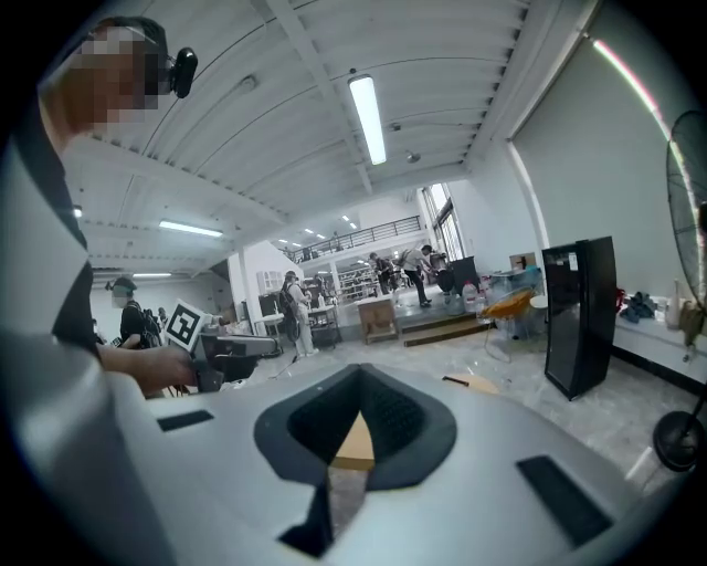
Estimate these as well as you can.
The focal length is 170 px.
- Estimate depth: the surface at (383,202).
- roughly 5.80 m
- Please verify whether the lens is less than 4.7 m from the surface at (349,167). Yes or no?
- yes
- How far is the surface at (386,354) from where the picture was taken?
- roughly 2.33 m
